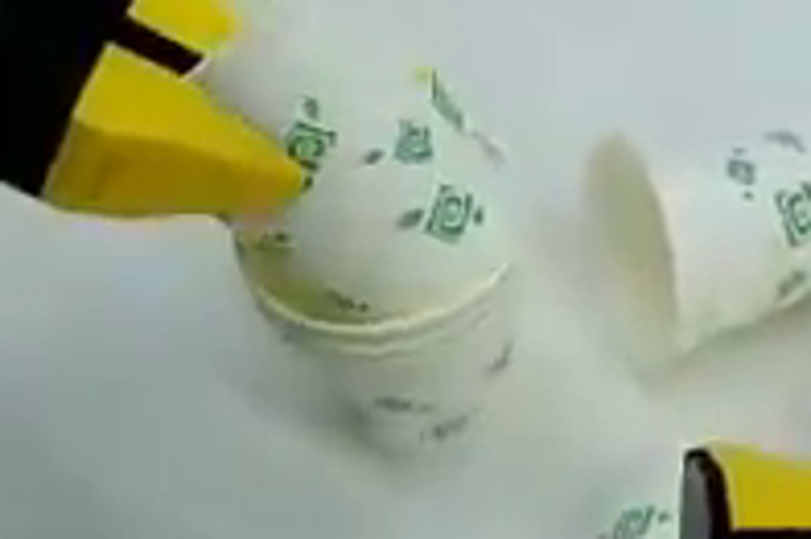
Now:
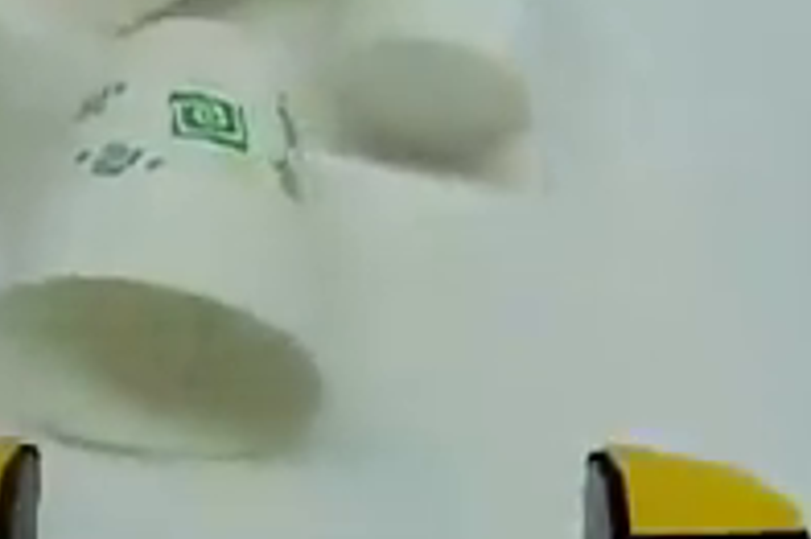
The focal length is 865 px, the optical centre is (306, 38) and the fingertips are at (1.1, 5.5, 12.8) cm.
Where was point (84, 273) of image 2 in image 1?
out of view
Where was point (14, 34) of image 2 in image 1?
[534, 353]
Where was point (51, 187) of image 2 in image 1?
out of view
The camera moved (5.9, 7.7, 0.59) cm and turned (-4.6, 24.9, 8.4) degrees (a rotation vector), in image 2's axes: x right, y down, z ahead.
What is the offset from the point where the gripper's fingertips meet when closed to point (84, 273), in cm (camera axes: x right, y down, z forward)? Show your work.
Same point in image 1: out of view, so can't triangulate
Estimated depth ≈ 14.1 cm
Right of the camera ≈ -3.8 cm
Down from the camera ≈ 4.0 cm
From the fingertips = (right, down, depth) - fingertips = (-3.8, 4.0, 14.1) - (1.1, 5.5, 12.8) = (-4.9, -1.5, 1.3) cm
Would the fingertips close on that exact spot? maybe
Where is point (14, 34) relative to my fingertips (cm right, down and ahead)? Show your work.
Same point in image 1: (534, 353)
Lens distortion: large, but it has little effect on this depth
Without the rotation = (534, 353) rotated by (4.6, -24.9, -8.4) degrees = (188, 261)
Disparity in y = 261 - 34 = 227 px
Pixels from centre = 261 - 38 = 223 px
Depth = (focal length · move down - pixels from centre · move ahead) / disparity = (865 · 7.7 - 223 · 0.59) / 227 = (6660.5 - 131.57) / 227 = 6528.93 / 227 = 28.8 cm
Right of the camera ≈ -10.1 cm
Down from the camera ≈ -0.1 cm
From the fingertips = (right, down, depth) - fingertips = (-10.1, -0.1, 28.8) - (1.1, 5.5, 12.8) = (-11.2, -5.6, 16.0) cm
Would the fingertips close on that exact spot? no
